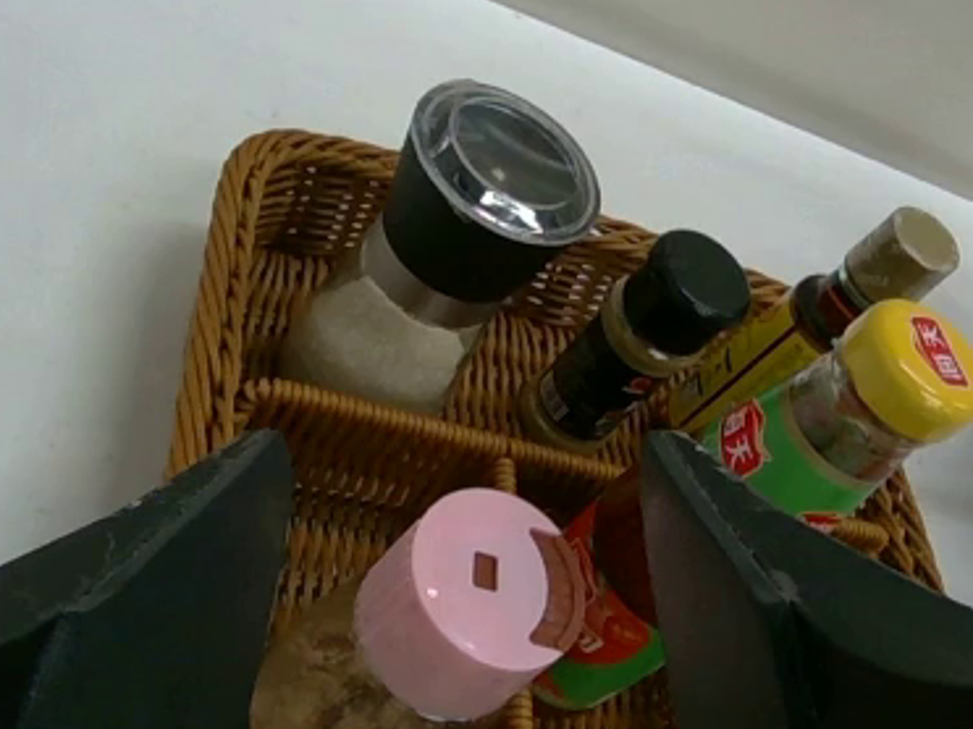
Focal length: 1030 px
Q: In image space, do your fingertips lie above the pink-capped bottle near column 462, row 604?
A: Yes
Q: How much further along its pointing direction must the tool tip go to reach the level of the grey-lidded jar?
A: ~12.6 centimetres
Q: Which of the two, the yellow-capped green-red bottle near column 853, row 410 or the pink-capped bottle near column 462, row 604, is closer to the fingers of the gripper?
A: The pink-capped bottle
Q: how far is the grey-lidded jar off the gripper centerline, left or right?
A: 0.6 centimetres left
